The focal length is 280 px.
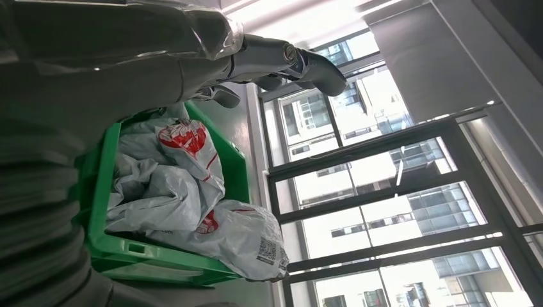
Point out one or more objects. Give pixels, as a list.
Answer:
- box [160,259]

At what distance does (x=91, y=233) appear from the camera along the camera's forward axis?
10.55 inches
